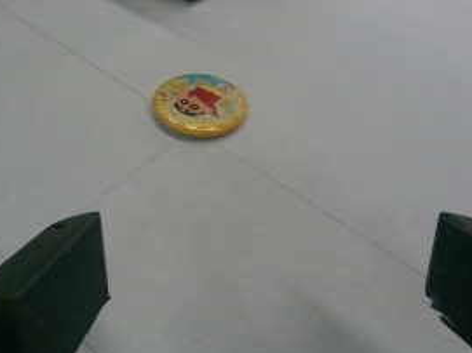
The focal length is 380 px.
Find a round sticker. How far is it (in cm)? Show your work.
Pixel: (199, 105)
Edges: (154, 105), (246, 105)
Span in the image = 246 - 154 = 92 px
Physical span: about 4.3 cm
Distance = focal length * physical span / span in the image = 380 * 4.3 / 92 = 17.8 cm
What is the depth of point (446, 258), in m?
0.087
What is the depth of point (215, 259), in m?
0.136
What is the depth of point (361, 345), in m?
0.123
